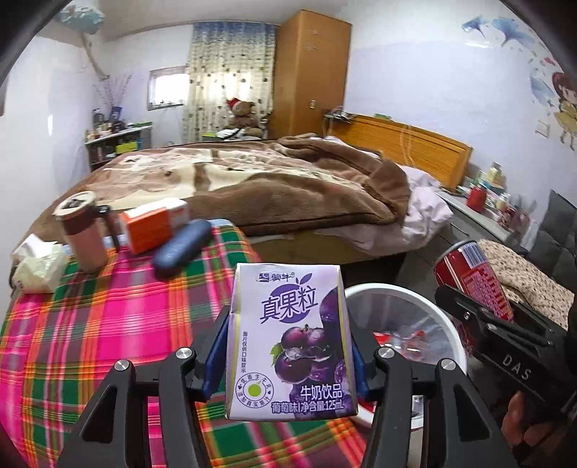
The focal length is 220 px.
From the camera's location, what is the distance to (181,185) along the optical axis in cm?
82.3

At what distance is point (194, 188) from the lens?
816 millimetres

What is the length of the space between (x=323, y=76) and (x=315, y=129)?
57.4 cm

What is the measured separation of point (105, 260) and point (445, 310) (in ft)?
1.619

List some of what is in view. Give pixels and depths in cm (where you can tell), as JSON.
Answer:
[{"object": "purple milk carton", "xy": [290, 342], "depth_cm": 7.7}, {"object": "orange box", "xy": [152, 227], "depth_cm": 34.6}, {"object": "brown cup", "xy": [85, 234]}, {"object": "dark blue case", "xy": [182, 248], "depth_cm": 34.5}, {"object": "checked cloth", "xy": [108, 324], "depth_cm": 22.5}]

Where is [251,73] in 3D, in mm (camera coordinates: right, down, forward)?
(-406, -2090, 1933)

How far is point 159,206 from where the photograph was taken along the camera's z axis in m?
0.363

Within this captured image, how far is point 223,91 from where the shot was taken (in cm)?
198.8

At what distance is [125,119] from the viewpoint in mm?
1724

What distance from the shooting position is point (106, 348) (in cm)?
19.5

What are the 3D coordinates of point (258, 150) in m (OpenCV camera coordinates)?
(-0.201, -0.731, 1.465)

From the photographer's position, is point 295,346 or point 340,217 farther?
point 340,217

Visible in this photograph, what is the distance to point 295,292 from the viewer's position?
0.090m

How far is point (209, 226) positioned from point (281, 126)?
2.058m

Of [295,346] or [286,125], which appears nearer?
[295,346]

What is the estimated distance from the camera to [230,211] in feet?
2.035

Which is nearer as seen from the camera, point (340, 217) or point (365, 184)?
point (340, 217)

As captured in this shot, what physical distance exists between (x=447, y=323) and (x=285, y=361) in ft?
1.115
